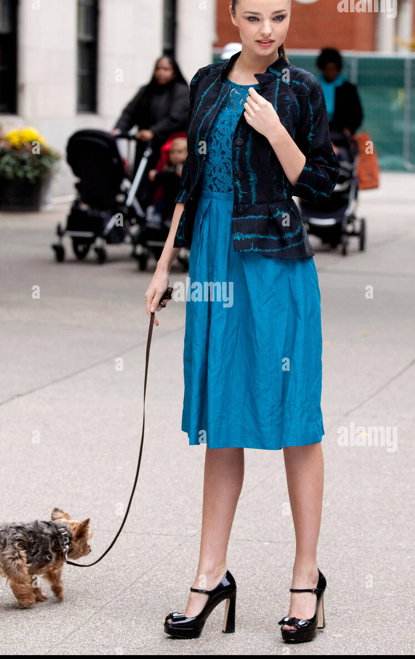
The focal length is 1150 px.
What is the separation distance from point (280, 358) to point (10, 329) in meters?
5.39

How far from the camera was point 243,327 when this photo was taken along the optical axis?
356cm

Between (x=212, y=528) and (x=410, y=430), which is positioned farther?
(x=410, y=430)

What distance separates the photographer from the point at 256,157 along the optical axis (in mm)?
3476

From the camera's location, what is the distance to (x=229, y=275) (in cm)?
357

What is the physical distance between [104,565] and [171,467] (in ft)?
4.13

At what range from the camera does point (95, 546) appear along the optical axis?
14.6ft

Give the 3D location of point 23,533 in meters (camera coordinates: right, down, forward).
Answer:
(-0.62, 0.68, 3.85)

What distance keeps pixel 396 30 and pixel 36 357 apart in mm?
39359

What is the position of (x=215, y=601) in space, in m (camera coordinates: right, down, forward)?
(0.02, 0.87, 3.66)

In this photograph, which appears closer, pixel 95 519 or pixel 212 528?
pixel 212 528

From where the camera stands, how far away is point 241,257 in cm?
354

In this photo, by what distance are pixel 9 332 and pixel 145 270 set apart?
3.47 metres

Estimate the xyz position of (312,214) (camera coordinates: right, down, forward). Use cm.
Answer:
(119, -129, 1295)

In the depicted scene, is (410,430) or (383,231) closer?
(410,430)

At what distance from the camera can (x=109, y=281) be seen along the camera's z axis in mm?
11008

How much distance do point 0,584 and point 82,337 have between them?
4.38 metres

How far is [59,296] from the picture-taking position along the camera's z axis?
33.1 ft

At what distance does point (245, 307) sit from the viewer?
3545 millimetres

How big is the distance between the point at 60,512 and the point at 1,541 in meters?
0.31

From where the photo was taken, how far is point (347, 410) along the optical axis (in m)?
6.55

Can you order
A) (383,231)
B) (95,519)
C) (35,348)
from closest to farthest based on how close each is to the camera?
(95,519) → (35,348) → (383,231)

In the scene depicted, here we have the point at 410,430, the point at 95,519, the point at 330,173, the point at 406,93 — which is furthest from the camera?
the point at 406,93
